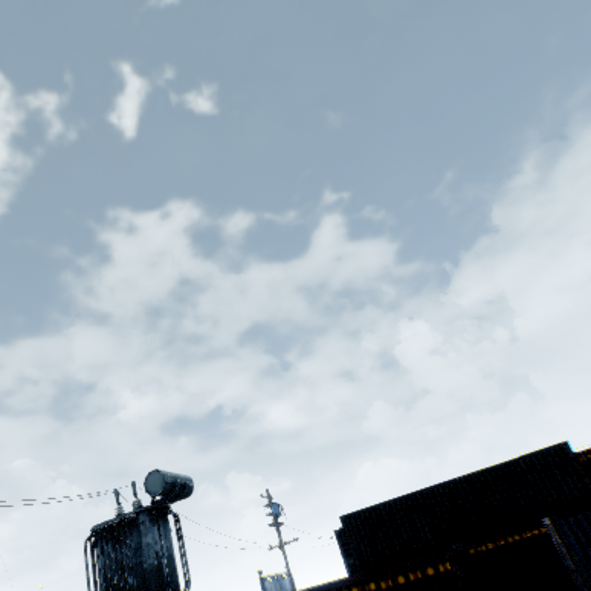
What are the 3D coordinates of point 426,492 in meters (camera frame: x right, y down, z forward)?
(6.82, 10.83, 26.21)

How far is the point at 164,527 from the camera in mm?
14511

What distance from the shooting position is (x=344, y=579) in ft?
48.0

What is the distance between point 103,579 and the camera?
14038 millimetres

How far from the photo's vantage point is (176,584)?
13783 mm

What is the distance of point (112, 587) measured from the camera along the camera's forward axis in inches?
522

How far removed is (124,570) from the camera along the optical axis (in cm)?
1393

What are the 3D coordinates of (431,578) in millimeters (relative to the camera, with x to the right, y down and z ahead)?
(3839, 8339, 13990)

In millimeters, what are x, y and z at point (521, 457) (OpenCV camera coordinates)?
(11255, 8530, 25579)

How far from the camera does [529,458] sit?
1003 inches

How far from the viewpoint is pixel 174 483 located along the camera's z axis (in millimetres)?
14859

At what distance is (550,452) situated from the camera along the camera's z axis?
25.3 meters
